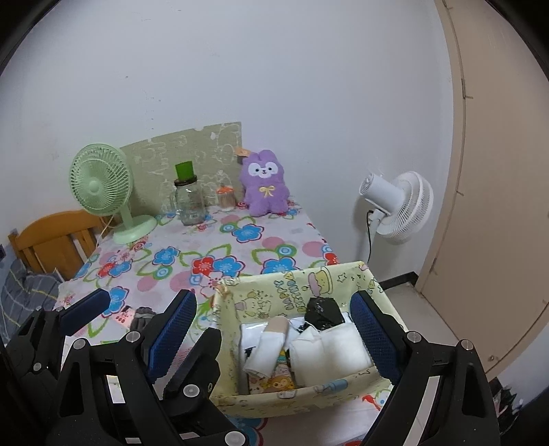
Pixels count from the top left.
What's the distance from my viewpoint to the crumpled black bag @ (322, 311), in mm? ~250 mm
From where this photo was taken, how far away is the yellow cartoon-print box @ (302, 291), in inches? ~11 in
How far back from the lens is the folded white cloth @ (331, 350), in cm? ~21 cm
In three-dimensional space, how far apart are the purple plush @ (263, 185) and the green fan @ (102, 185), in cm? ~47 cm
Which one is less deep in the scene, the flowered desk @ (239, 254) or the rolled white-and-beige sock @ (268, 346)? The rolled white-and-beige sock
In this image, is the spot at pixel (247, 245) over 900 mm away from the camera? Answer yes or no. No
